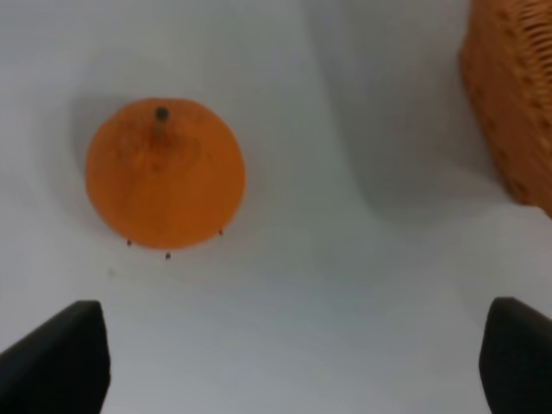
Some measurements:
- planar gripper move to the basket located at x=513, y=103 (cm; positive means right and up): (11.1, 2.3)
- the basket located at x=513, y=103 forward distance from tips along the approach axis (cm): 15.4
